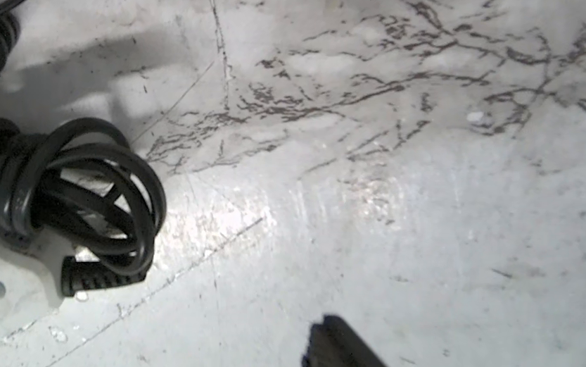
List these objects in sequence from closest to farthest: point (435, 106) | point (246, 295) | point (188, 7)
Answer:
point (188, 7) → point (435, 106) → point (246, 295)

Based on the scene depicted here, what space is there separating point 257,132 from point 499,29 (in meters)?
0.072

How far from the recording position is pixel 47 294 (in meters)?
0.147

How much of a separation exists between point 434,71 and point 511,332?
0.092 meters

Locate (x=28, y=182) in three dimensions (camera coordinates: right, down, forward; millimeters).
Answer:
(-73, 1, 121)

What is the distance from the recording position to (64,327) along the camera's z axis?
0.182 metres

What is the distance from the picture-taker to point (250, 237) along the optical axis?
172 millimetres

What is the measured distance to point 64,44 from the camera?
132 millimetres

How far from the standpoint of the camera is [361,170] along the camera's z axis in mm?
165

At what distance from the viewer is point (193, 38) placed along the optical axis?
0.138 metres

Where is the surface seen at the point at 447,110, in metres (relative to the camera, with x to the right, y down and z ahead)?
(0.043, -0.022, 0.159)

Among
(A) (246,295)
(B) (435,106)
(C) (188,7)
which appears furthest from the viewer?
(A) (246,295)

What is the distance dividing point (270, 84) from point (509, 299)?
104mm

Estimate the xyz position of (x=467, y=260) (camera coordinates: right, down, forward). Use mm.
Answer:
(52, 20, 184)

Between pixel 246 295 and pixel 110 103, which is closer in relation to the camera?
pixel 110 103

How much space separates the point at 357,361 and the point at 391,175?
0.081 m

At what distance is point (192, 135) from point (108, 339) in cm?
8.8

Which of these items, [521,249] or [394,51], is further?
[521,249]

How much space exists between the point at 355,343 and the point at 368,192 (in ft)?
0.246

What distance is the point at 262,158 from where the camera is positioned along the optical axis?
15.9 centimetres

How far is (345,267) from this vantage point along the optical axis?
18.1cm

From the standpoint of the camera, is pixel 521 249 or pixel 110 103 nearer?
pixel 110 103

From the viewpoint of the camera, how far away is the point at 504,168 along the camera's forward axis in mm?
170
